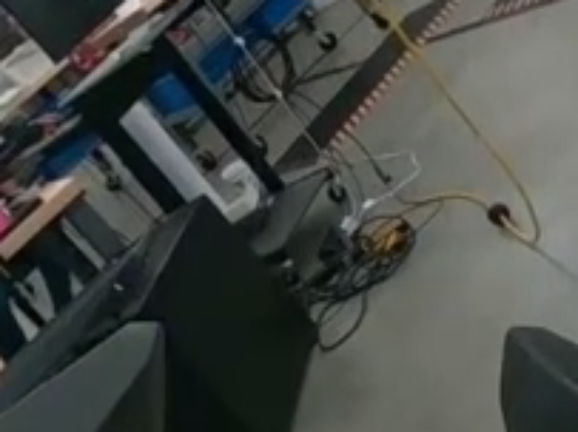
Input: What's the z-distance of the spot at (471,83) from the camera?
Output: 3.60m
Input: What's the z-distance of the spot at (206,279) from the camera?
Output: 2.45m
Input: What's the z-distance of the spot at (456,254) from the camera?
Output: 2.65m
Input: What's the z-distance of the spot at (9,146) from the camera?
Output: 3.00m
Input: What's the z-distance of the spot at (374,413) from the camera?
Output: 2.27m
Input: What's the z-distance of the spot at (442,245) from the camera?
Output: 2.73m
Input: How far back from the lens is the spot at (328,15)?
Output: 5.25m
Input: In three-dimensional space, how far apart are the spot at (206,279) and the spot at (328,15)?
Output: 3.12m
